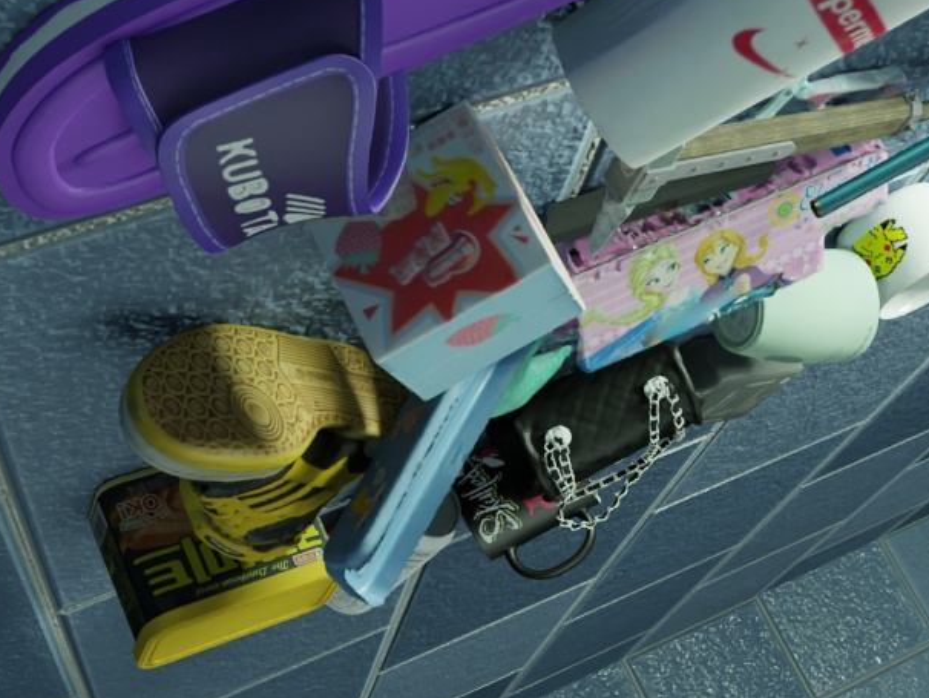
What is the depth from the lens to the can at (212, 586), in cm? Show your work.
Edge pixels: (115, 591), (319, 524)
Physical span across the line of sight ≈ 13.3 cm
Span in the image = √((319 - 115)² + (591 - 524)²) = 215 px
Focal length ≈ 1410 px
Depth = focal length · physical span / span in the image = 1410 · 13.3 / 215 = 87.2 cm
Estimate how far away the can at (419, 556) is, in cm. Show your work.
Edge pixels: (335, 611), (459, 503)
Physical span across the line of sight ≈ 12.9 cm
Span in the image = √((459 - 335)² + (611 - 503)²) = 164 px
Depth = focal length · physical span / span in the image = 1410 · 12.9 / 164 = 110.9 cm
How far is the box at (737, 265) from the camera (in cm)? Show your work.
Edge pixels: (584, 304), (887, 191)
Physical span across the line of sight ≈ 19.9 cm
Span in the image = √((887 - 584)² + (304 - 191)²) = 323 px
Depth = focal length · physical span / span in the image = 1410 · 19.9 / 323 = 86.9 cm
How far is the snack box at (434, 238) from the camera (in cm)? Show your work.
Edge pixels: (415, 127), (534, 340)
Physical span across the line of sight ≈ 11.4 cm
Span in the image = √((534 - 415)² + (340 - 127)²) = 244 px
Depth = focal length · physical span / span in the image = 1410 · 11.4 / 244 = 65.9 cm
